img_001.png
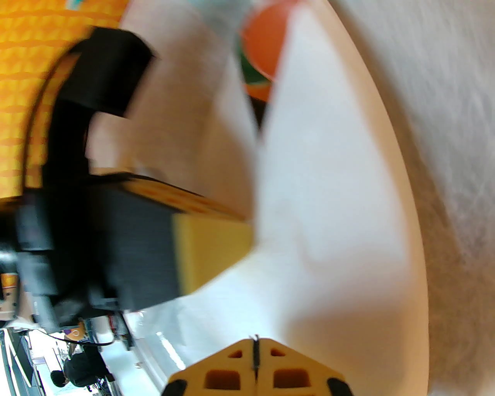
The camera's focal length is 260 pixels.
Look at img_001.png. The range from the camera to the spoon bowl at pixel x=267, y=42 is 0.11 meters.
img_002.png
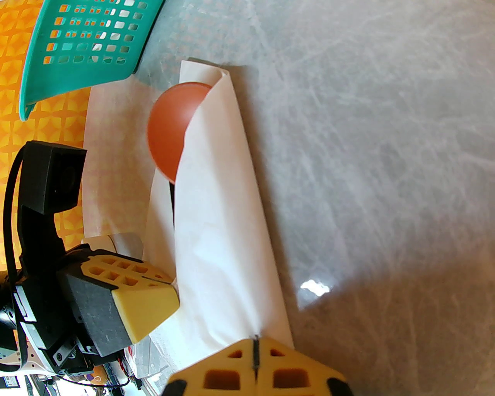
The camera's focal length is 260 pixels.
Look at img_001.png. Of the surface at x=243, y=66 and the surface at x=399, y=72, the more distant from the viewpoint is the surface at x=243, y=66.
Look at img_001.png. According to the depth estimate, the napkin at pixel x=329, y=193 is 0.10 meters from the camera.
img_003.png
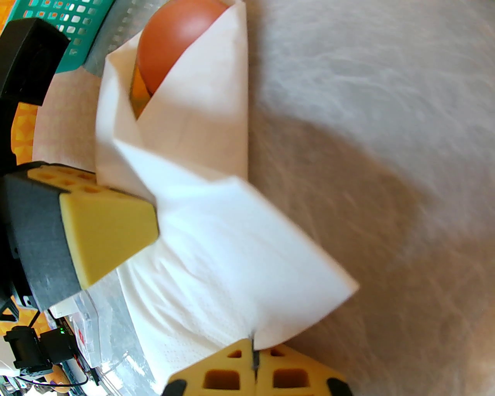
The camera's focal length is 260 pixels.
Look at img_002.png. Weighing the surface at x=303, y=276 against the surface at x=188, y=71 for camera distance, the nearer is the surface at x=303, y=276.
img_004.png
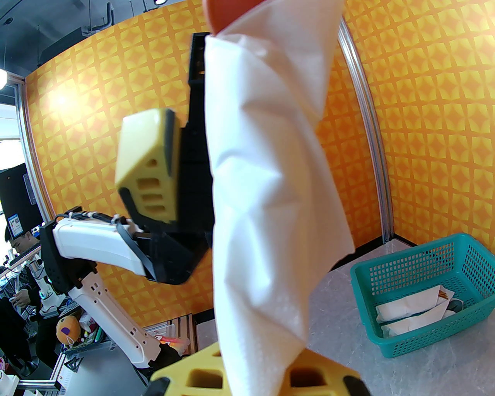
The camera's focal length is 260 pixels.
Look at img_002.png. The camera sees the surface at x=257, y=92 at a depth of 0.09 meters.
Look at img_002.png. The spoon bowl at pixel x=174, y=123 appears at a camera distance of 0.09 meters.
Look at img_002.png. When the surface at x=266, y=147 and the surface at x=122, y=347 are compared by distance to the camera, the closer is the surface at x=266, y=147.
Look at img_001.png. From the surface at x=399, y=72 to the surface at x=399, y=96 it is 0.01 meters.
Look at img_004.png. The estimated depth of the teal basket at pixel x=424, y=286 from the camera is 0.53 meters.
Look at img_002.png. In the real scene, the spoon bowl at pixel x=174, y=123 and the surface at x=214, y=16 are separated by 0.07 meters, point to point.
